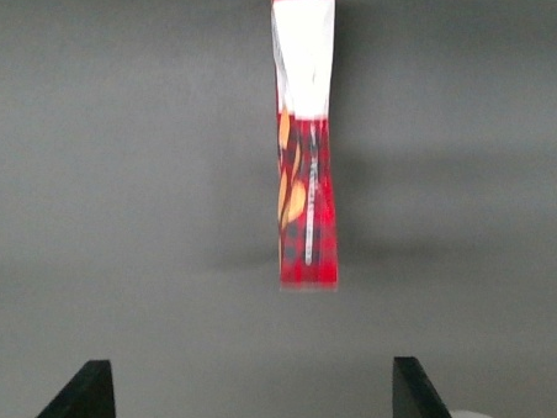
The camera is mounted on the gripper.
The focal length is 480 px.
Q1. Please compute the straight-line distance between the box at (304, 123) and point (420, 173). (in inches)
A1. Close to 5.6 inches.

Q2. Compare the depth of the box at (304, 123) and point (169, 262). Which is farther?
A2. Point (169, 262), it's more distant.

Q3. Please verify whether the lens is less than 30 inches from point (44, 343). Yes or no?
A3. Yes.

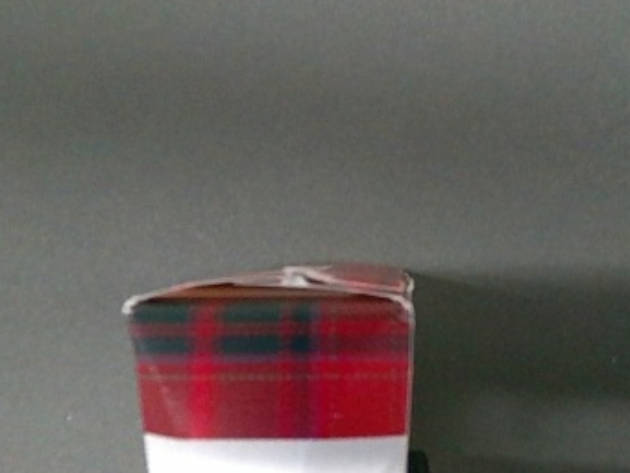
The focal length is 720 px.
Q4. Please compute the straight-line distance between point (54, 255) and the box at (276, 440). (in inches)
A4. Close to 5.3 inches.

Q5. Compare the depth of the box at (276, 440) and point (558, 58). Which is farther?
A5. Point (558, 58), it's more distant.

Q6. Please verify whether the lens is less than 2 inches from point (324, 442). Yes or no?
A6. No.

